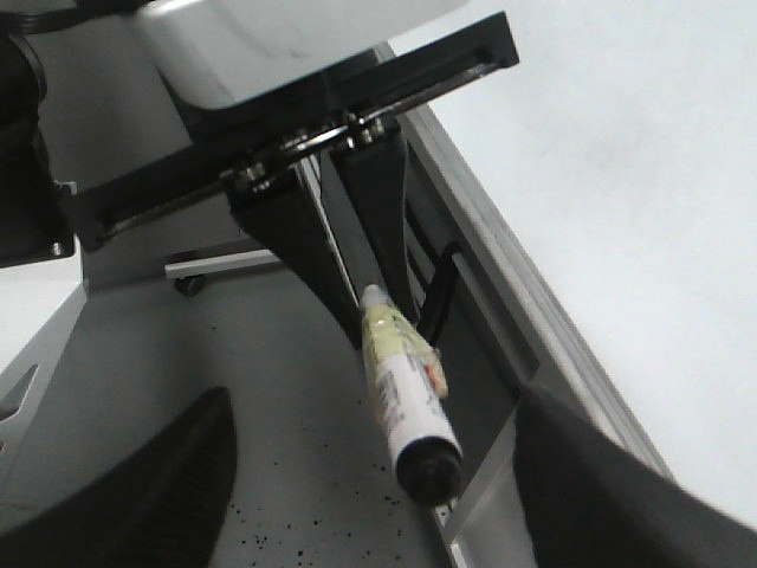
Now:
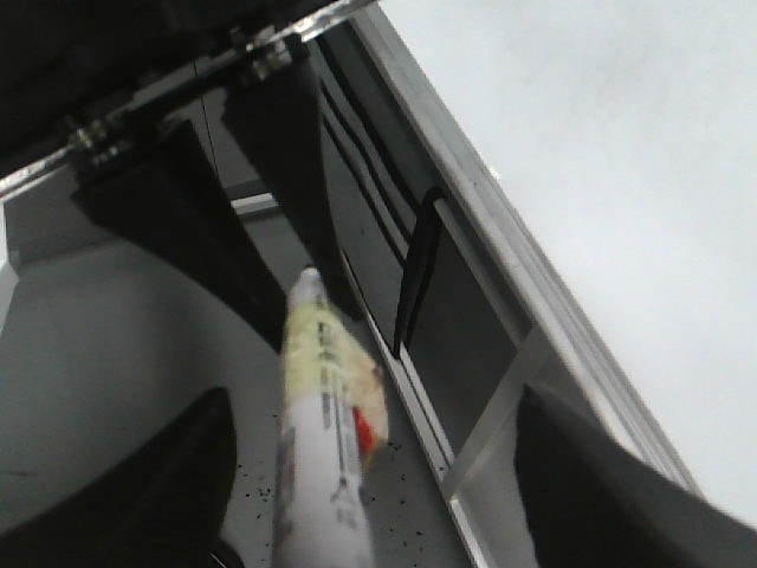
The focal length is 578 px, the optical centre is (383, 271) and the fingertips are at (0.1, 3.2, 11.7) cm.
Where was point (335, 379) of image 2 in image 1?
[411, 348]
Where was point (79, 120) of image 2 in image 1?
[248, 161]
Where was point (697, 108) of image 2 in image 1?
[681, 183]
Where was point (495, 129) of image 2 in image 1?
[513, 192]
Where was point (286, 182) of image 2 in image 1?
[376, 213]
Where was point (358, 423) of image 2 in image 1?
[429, 376]
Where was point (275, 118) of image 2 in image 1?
[372, 169]
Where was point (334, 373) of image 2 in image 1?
[409, 344]
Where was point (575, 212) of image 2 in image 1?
[581, 262]
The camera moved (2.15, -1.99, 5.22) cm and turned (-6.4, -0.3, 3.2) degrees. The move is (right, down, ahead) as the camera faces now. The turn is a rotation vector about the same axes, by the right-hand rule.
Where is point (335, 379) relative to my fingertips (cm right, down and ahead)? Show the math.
Same point in image 1: (411, 348)
Lens distortion: small
With the camera's turn undone = (411, 348) rotated by (6.4, 0.3, -3.2) degrees = (416, 281)
Parallax in y = 281 - 379 = -98 px
Pixels from centre = 281 - 271 = 10 px
Depth = (focal length · move down - pixels from centre · move ahead) / parallax = (578 · (-1.99) - 10 · 5.22) / (-98) = (-1150.22 - 52.2) / (-98) = -1202.42 / (-98) = 12.3 cm
Right of the camera = (x - centre x) · depth / focal length = (335 - 383) · 12.3 / 578 = -1.0 cm
Down from the camera = (y - centre y) · depth / focal length = (379 - 271) · 12.3 / 578 = 2.3 cm
Offset = (right, down, depth) - fingertips = (-1.0, 2.3, 12.3) - (0.1, 3.2, 11.7) = (-1.1, -0.9, 0.6) cm
Is that point where the fingertips would close? maybe
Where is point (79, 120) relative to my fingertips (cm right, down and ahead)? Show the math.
Same point in image 1: (248, 161)
Lens distortion: small
With the camera's turn undone = (248, 161) rotated by (6.4, 0.3, -3.2) degrees = (240, 101)
Parallax in x = 240 - 79 = 161 px
Pixels from centre = 240 - 383 = -143 px
Depth = (focal length · move right - pixels from centre · move ahead) / parallax = (578 · 2.15 - (-143) · 5.22) / 161 = (1242.7 - (-746.46)) / 161 = 1989.16 / 161 = 12.4 cm
Right of the camera = (x - centre x) · depth / focal length = (79 - 383) · 12.4 / 578 = -6.5 cm
Down from the camera = (y - centre y) · depth / focal length = (120 - 271) · 12.4 / 578 = -3.2 cm
Offset = (right, down, depth) - fingertips = (-6.5, -3.2, 12.4) - (0.1, 3.2, 11.7) = (-6.6, -6.4, 0.7) cm
Is that point where the fingertips would close? no
